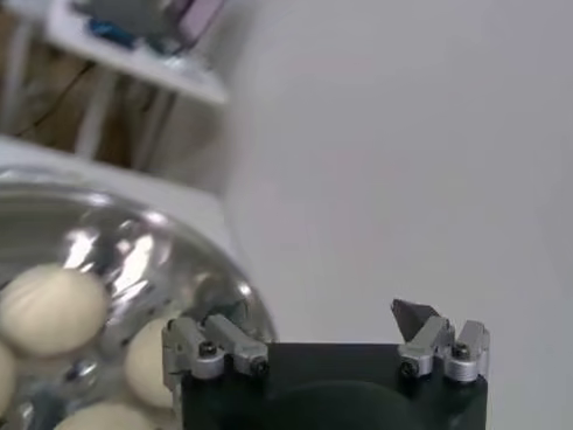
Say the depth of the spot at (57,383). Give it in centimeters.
29.5 centimeters.

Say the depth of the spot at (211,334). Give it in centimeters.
16.8 centimeters.

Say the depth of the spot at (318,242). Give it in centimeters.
60.0 centimeters.

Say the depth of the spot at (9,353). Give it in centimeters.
27.1 centimeters.

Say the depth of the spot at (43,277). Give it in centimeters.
31.1 centimeters.

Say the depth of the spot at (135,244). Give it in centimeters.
40.3 centimeters.

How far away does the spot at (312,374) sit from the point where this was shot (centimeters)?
14.5 centimeters.

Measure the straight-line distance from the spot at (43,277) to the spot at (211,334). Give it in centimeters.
21.5 centimeters.

